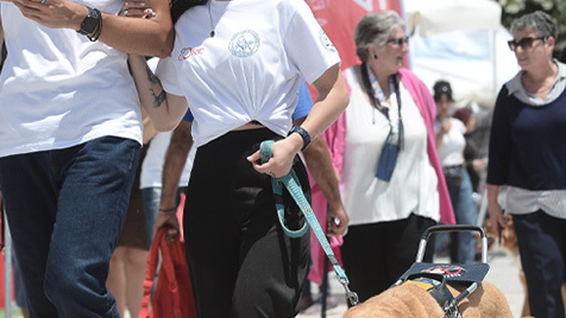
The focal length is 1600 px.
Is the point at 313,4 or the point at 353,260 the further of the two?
the point at 313,4

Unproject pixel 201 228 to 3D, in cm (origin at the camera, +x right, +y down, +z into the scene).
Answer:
(-24, 20, 469)

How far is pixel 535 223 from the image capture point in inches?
324

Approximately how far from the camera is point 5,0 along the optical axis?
467cm

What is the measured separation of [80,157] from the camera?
14.9 feet

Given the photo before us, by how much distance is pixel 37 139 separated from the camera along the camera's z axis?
455 cm

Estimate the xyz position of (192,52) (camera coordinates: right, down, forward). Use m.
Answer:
(-0.27, -0.31, 4.73)

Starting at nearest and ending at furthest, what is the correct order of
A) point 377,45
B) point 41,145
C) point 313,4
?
point 41,145 → point 377,45 → point 313,4

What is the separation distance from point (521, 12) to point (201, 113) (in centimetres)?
3253

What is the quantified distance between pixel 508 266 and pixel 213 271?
16.1 metres

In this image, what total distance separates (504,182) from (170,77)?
3.86 m

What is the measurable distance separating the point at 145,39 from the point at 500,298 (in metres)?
1.48

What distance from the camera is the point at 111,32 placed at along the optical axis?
14.9 feet

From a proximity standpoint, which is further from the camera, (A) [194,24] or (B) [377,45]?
(B) [377,45]

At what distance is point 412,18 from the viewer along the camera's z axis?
14.4 metres

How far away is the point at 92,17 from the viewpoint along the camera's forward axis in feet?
14.6

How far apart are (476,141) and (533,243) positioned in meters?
10.7

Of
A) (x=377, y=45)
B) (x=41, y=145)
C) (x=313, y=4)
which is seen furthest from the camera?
(x=313, y=4)

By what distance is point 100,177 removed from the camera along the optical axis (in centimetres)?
452

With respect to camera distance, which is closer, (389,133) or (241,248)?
(241,248)

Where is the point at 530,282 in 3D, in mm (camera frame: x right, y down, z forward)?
(1276, 639, 8239)

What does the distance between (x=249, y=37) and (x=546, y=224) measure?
3907 millimetres

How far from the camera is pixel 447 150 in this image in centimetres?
1503
